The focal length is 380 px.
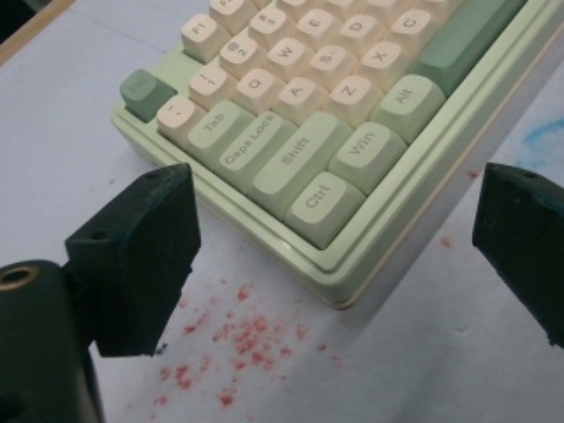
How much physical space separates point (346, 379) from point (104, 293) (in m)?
0.079

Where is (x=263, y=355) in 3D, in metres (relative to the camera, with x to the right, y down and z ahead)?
(-0.006, 0.050, 0.133)

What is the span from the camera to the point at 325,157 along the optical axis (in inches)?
5.12

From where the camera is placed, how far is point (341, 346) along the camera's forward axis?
0.409 ft

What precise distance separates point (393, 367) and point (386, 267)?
0.033m

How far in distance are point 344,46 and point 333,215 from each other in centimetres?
7.6

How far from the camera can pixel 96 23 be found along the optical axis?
0.305 m

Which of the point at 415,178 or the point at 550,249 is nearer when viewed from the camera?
the point at 550,249

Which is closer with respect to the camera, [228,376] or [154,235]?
[154,235]

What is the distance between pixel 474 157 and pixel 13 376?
5.63 inches

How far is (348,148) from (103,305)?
0.277 ft

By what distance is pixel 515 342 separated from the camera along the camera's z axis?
10.6 cm

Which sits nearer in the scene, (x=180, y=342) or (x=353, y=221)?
(x=353, y=221)

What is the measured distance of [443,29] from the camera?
0.137 metres

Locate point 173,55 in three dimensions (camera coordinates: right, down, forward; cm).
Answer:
(-5.2, -7.5, 18.8)

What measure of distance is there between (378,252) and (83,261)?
0.083 meters

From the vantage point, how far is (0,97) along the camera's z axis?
30.0 cm

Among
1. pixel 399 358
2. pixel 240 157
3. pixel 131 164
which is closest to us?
pixel 399 358

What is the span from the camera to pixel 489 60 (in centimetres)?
13.0

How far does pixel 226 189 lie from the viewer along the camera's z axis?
0.466ft

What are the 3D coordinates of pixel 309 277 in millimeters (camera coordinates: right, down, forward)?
(9, 21, 120)

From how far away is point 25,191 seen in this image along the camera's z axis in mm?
231

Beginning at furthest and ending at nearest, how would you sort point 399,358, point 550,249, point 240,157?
point 240,157 > point 399,358 > point 550,249
